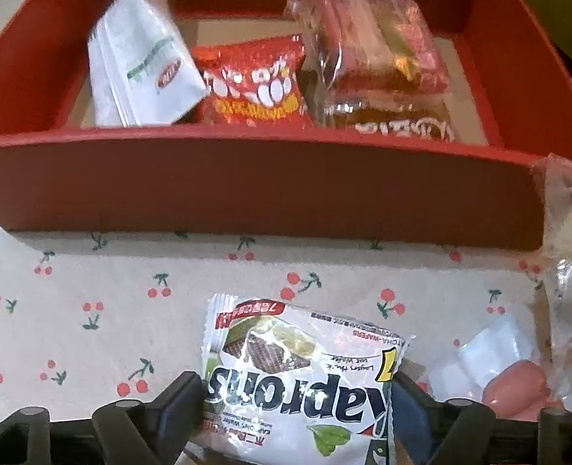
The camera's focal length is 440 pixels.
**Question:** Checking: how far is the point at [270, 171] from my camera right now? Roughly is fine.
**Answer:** It's 0.16 m away.

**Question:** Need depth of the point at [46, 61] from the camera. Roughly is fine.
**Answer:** Depth: 0.21 m.

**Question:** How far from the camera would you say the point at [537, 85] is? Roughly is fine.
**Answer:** 0.20 m, roughly.

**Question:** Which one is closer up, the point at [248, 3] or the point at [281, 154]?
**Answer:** The point at [281, 154] is the nearer one.

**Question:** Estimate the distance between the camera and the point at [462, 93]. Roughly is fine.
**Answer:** It's 0.25 m away.

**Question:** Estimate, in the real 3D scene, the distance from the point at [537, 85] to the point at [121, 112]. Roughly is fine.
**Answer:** approx 0.21 m

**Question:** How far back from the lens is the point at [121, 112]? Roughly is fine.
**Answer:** Somewhere near 0.20 m.

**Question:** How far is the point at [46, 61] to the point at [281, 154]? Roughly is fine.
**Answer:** About 0.17 m apart.

